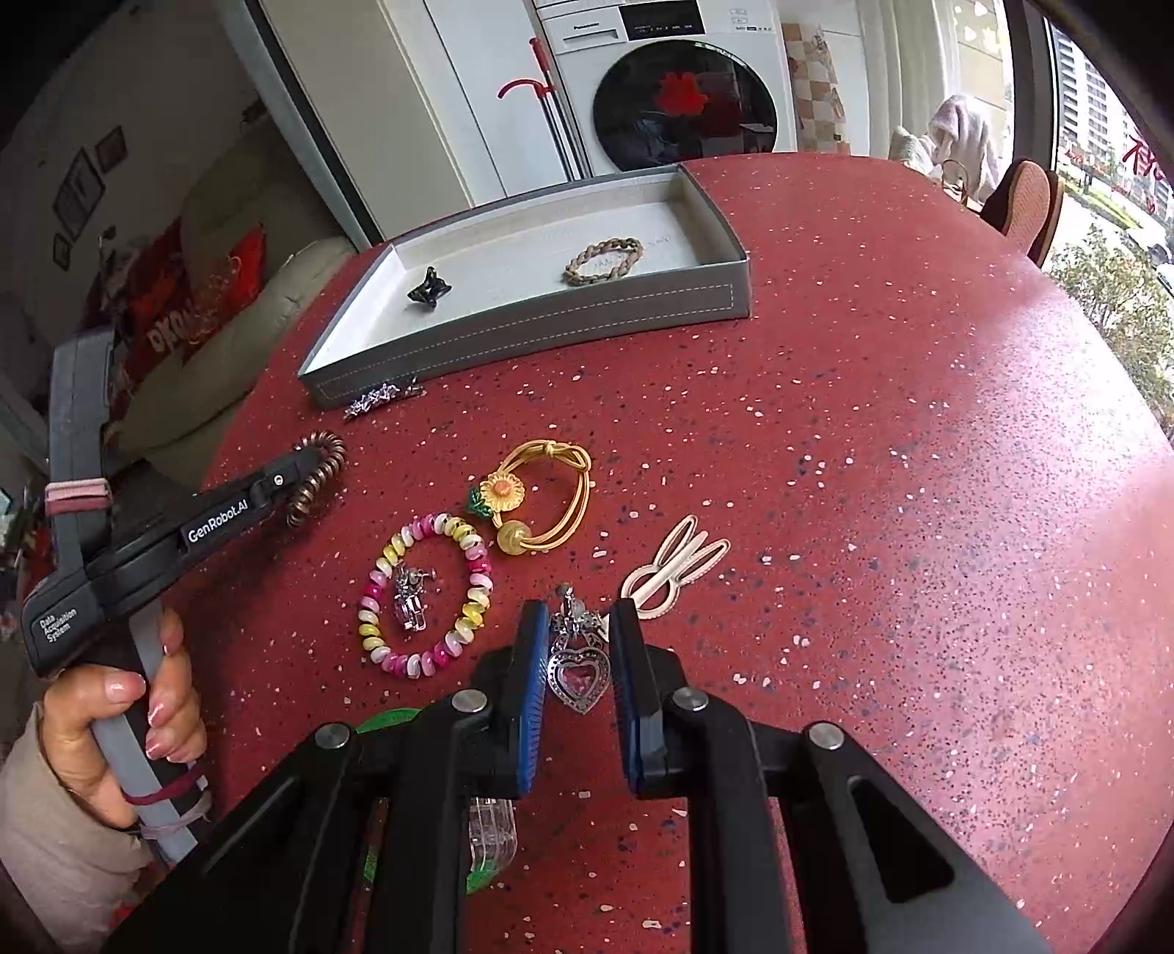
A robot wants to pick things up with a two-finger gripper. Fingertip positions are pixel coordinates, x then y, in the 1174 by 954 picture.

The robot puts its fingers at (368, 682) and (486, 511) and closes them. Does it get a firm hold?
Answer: No

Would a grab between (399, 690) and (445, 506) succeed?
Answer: Yes

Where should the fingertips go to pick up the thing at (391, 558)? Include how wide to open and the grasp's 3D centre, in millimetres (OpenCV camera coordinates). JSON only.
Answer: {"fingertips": [[358, 603], [515, 588]], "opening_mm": 79, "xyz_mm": [-60, 40, 177]}

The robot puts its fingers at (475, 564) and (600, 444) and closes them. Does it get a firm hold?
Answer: Yes

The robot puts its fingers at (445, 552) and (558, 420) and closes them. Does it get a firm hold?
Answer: No

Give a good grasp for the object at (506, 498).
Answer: [[456, 575], [598, 426]]

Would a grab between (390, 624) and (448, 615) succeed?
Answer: Yes

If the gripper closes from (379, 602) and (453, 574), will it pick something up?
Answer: Yes

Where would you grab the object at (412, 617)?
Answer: [[387, 603], [453, 606]]

